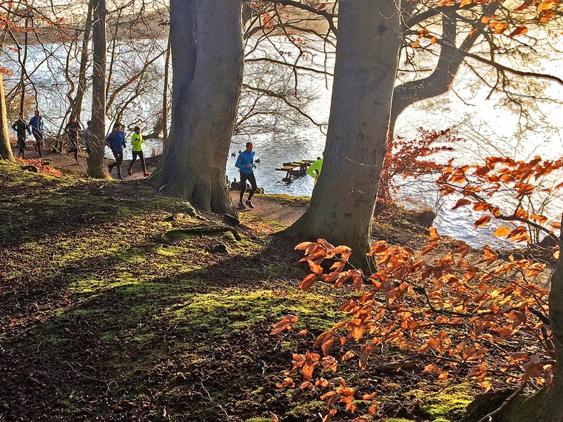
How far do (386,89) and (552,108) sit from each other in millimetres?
15299

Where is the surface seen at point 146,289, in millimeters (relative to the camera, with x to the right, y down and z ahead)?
(-1249, 722, 4752)

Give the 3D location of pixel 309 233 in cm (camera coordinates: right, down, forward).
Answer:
(37, 30, 690)

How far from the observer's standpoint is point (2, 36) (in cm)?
1364

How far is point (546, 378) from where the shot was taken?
2043 millimetres

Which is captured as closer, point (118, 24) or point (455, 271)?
point (455, 271)

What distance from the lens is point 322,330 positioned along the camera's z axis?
3847mm

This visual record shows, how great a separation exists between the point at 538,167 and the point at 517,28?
4.65 feet

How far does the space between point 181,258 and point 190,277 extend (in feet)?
1.99

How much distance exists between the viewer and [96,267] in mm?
5226

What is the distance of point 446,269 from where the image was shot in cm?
249

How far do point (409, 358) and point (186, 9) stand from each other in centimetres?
738

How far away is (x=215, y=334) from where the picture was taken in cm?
383

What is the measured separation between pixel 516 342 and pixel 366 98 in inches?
133

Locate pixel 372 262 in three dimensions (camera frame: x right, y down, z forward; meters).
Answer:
(1.19, 0.67, 6.88)

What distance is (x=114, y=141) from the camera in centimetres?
1497

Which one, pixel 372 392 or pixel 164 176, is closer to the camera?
pixel 372 392

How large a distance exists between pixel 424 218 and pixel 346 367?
12.1 m

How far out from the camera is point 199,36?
293 inches

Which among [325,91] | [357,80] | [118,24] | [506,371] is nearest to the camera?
[506,371]

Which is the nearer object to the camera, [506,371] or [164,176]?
[506,371]

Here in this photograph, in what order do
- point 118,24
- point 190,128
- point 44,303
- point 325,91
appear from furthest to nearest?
point 325,91 → point 118,24 → point 190,128 → point 44,303

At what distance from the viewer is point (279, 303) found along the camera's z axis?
4.46 meters
